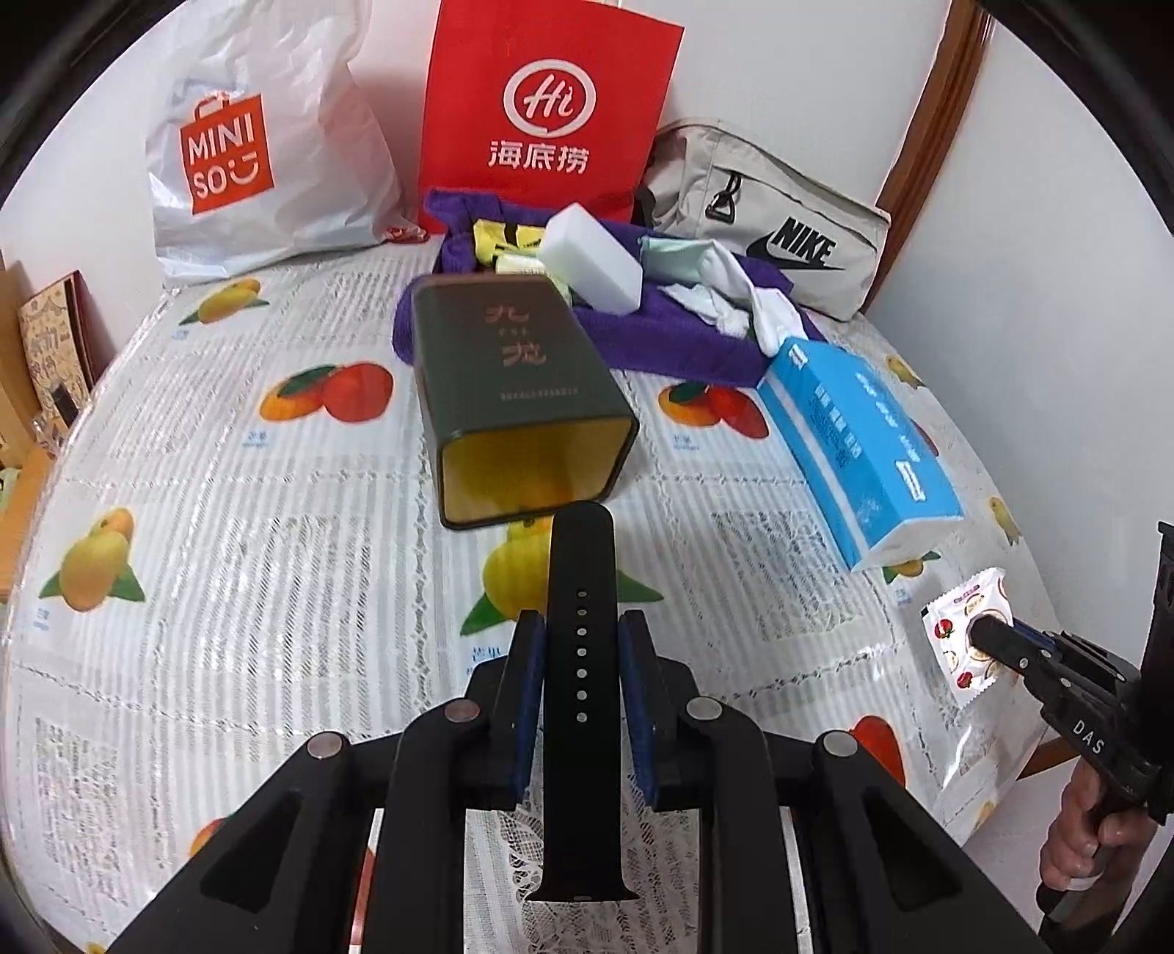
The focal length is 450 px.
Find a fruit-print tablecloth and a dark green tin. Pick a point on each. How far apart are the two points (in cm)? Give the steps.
Fruit-print tablecloth: at (221, 514), depth ≈ 16.9 cm
Dark green tin: at (512, 381), depth ≈ 16.7 cm
Difference across the image ≈ 15.7 cm
Depth difference = 16.9 - 16.7 = 0.2 cm
Distance = sqrt(difference across the image^2 + depth difference^2) = sqrt(15.7^2 + 0.2^2) = 15.7 cm
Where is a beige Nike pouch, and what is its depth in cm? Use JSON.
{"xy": [770, 220], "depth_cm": 39.0}
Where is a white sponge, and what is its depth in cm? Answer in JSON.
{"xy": [591, 257], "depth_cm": 27.1}
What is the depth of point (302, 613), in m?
0.156
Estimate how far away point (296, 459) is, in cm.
19.7
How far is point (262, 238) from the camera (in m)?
0.259
